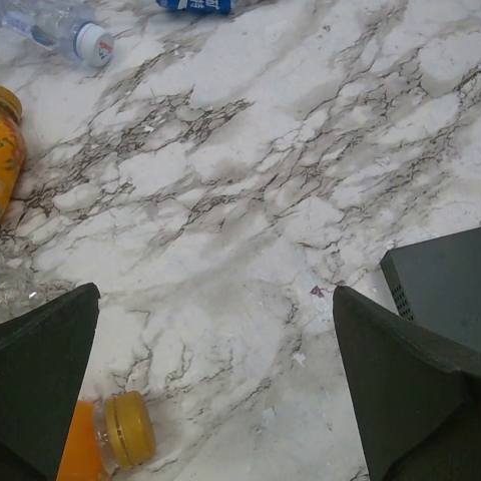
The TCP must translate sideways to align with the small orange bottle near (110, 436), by 0.06 metres left.
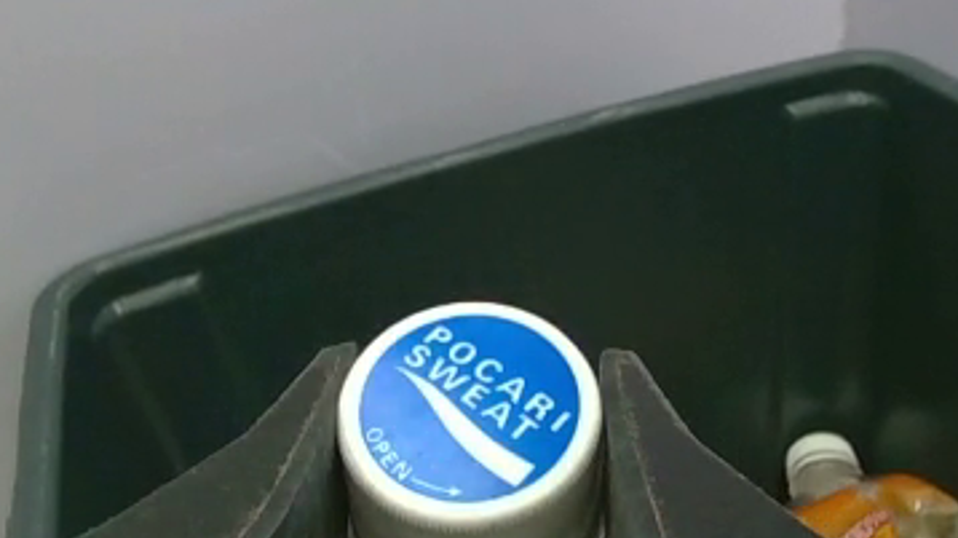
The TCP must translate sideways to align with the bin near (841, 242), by 0.13 metres right.
